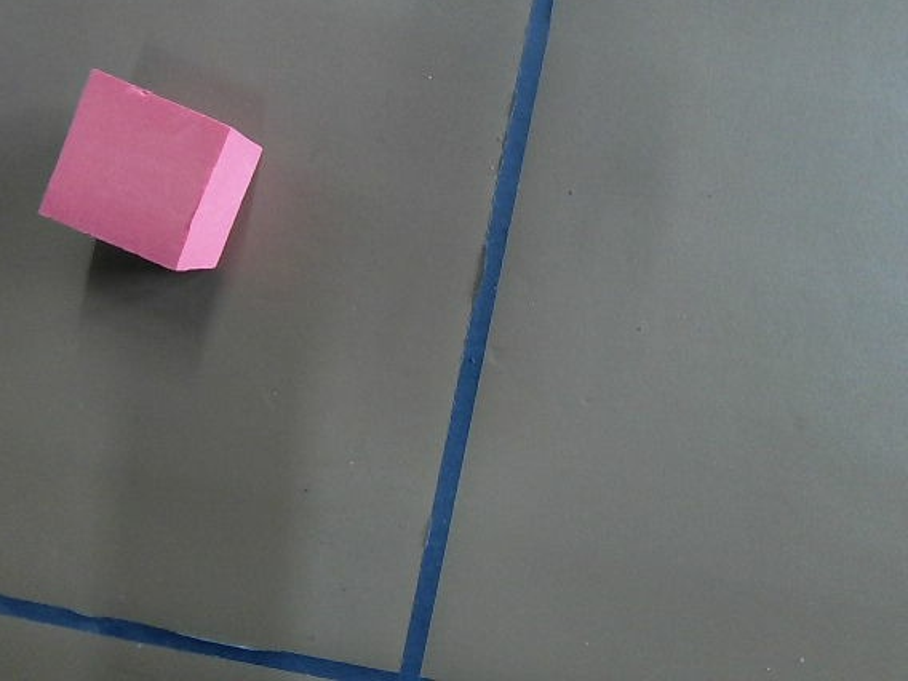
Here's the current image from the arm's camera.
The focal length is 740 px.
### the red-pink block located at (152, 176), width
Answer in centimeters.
7.6 cm

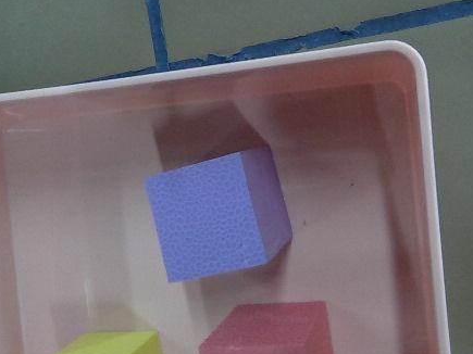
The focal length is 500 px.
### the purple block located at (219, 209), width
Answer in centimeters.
7.9 cm

